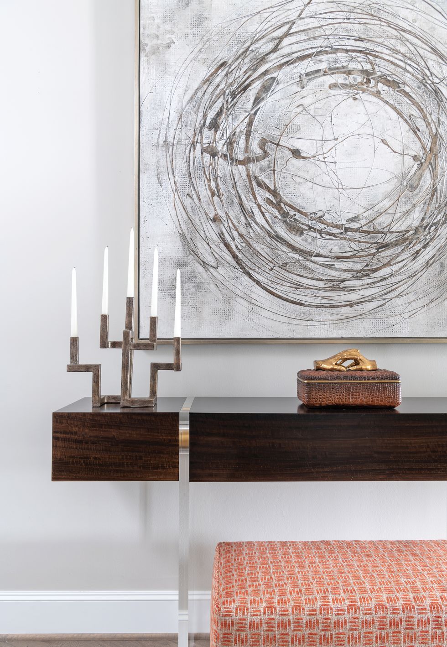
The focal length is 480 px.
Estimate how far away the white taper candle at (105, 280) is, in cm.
124.6
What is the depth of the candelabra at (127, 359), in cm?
121.6
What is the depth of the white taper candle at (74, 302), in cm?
122.2
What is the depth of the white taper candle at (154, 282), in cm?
120.7
